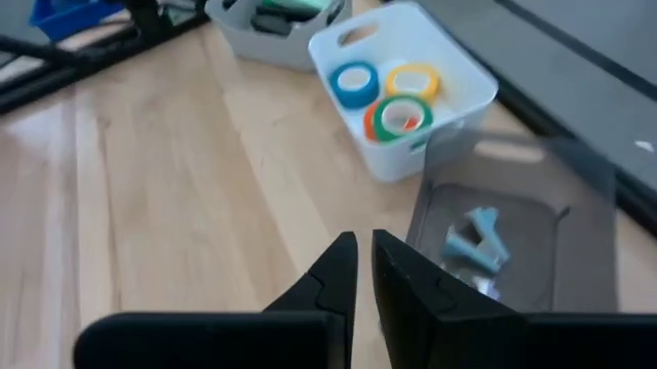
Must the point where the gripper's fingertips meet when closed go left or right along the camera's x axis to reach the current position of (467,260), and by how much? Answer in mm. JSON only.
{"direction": "right", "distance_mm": 120}

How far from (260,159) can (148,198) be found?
0.156 meters

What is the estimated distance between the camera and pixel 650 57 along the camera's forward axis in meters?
1.479

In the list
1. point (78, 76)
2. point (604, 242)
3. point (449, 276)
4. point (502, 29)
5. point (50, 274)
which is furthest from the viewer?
point (502, 29)

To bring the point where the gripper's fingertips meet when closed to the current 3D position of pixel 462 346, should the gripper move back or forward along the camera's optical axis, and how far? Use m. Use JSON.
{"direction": "back", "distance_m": 0.062}

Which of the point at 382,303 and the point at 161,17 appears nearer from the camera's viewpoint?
the point at 382,303

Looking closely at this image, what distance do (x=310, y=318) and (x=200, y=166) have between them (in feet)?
1.455

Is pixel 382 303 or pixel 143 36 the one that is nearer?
pixel 382 303

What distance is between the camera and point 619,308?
27.1cm

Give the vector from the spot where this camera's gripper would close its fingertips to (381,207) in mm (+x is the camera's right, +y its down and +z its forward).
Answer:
(46, 5, 251)

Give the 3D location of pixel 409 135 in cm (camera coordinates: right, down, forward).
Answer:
(7.4, -4.6, 30.4)

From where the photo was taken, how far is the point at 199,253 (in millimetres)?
375

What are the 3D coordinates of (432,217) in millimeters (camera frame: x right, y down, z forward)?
(107, 33, 341)

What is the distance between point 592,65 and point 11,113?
207.2cm

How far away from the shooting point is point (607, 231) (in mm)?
298

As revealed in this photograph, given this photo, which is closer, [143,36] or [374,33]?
[374,33]

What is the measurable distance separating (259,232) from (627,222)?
363 millimetres

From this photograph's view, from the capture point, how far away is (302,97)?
47.2cm

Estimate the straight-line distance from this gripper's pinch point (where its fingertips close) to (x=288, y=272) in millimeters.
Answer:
250

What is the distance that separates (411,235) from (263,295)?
16.2 centimetres

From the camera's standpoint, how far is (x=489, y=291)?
0.294 m

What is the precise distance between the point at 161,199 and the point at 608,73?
1.890m

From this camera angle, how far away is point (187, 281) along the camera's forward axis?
0.360 meters

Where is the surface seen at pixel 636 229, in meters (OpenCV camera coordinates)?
(0.282, 0.040, 0.300)

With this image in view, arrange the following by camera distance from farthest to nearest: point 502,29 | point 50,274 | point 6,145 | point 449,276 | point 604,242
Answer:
point 502,29 > point 6,145 > point 50,274 > point 604,242 > point 449,276

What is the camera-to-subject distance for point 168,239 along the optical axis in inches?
15.47

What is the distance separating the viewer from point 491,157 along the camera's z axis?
0.312 metres
